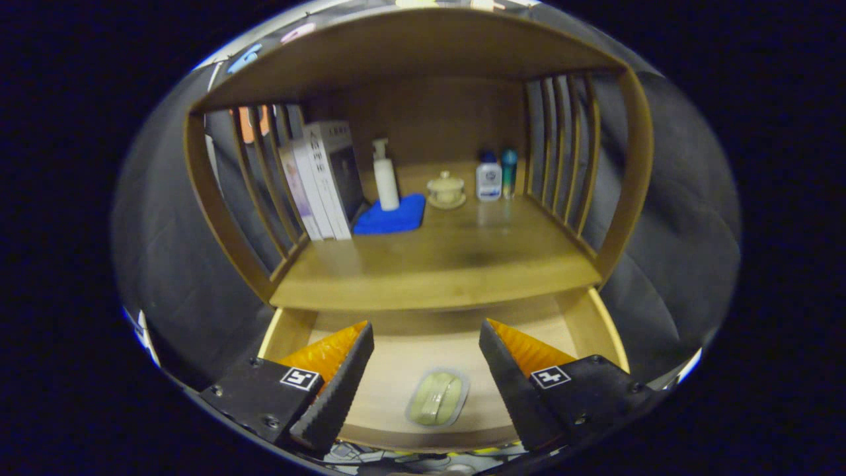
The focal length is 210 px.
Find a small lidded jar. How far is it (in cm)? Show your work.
Position in the image: (446, 188)
Opposite edges: (428, 192), (464, 188)
Size in pixels = √((464 − 428)² + (192 − 188)²) = 36 px
True size ≈ 7.8 cm
Depth = focal length × true size / size in pixels = 210 × 7.8 / 36 = 45.5 cm
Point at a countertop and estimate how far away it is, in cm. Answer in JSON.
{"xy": [449, 264], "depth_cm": 30.4}
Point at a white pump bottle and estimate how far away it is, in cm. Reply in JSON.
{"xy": [386, 175], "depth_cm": 44.1}
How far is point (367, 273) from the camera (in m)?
0.304
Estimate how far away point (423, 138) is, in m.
0.430
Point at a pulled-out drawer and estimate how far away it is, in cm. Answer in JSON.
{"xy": [598, 317], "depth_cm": 20.4}
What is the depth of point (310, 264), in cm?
33.7
